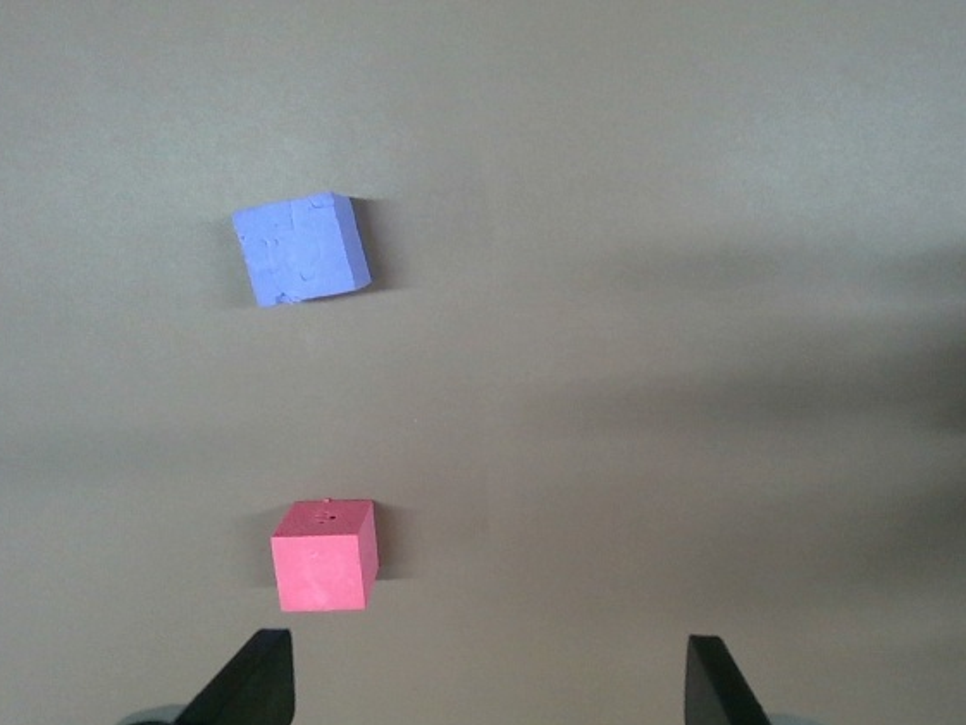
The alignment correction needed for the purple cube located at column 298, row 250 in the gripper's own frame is 5.2 inches left and 5.7 inches up.
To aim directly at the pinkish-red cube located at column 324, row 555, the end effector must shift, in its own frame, down.
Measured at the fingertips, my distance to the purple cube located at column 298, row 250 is 12.6 inches.
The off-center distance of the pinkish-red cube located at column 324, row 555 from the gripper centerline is 5.3 inches left.
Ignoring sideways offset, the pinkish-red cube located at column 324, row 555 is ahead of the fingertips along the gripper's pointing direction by 11.6 inches.
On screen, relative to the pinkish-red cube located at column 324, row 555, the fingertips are lower.
